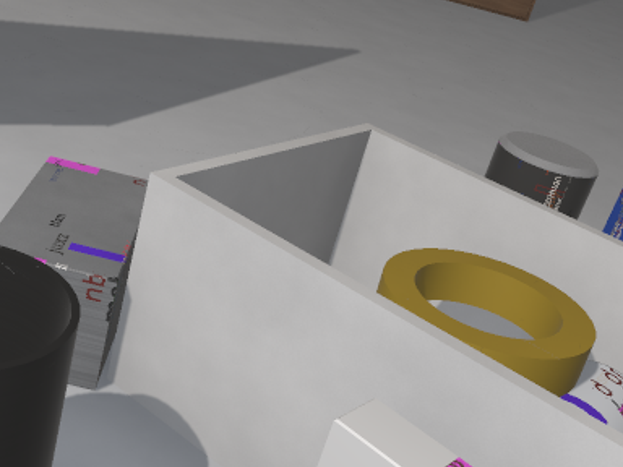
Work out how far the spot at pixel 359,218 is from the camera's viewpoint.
0.581 m.
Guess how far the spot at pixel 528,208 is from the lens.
0.517 m.
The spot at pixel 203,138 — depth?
0.813 m.
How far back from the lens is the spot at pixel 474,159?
0.975 m.
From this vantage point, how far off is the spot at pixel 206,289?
0.406 m.
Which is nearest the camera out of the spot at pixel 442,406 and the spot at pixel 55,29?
The spot at pixel 442,406.
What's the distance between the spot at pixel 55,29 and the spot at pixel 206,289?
0.689 m.
